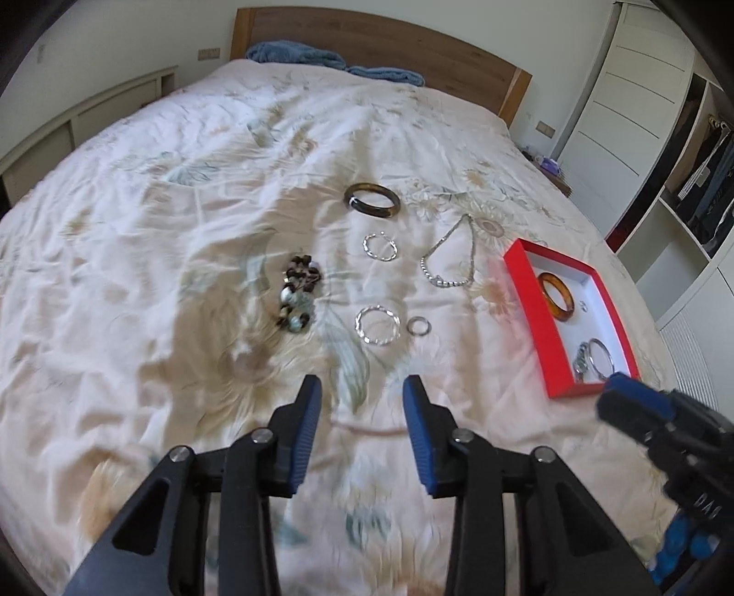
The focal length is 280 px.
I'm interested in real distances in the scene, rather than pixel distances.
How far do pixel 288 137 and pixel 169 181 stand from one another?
0.253 m

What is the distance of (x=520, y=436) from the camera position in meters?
0.204

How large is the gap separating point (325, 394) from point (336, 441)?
0.035 metres

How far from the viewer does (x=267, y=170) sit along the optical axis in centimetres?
35.0

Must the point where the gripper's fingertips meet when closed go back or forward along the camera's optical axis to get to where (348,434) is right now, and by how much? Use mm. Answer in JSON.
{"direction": "forward", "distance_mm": 53}

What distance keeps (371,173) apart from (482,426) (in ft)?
1.258

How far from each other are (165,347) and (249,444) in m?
0.132

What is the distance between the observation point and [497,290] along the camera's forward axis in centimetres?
30.7

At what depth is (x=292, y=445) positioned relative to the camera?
76mm

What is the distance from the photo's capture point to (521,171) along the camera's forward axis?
75.1cm

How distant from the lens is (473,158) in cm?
64.7

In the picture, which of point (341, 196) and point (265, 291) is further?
point (341, 196)

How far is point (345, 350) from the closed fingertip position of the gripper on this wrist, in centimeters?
9.3

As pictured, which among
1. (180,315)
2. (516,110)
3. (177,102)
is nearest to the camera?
(180,315)

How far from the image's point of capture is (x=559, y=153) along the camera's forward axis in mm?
1494

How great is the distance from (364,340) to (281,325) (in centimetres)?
6.9

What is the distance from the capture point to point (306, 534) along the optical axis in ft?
0.414

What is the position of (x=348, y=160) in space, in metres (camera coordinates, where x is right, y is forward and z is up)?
(-0.023, 0.384, 0.224)

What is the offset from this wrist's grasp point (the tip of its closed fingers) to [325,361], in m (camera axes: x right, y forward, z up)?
(-0.029, 0.081, -0.005)

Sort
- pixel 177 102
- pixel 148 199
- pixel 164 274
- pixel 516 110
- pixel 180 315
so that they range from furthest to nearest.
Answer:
1. pixel 516 110
2. pixel 177 102
3. pixel 148 199
4. pixel 164 274
5. pixel 180 315

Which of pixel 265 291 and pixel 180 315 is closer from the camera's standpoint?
pixel 180 315

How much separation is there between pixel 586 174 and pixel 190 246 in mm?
2103

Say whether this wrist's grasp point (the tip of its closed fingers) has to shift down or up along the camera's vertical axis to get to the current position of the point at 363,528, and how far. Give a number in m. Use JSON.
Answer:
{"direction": "down", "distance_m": 0.102}

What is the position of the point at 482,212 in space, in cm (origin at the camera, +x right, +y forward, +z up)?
(19.6, 41.9, 16.0)

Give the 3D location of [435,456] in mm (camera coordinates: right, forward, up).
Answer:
(21, 73, -43)

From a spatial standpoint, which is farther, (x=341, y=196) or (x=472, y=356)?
(x=341, y=196)

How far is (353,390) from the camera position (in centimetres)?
20.4
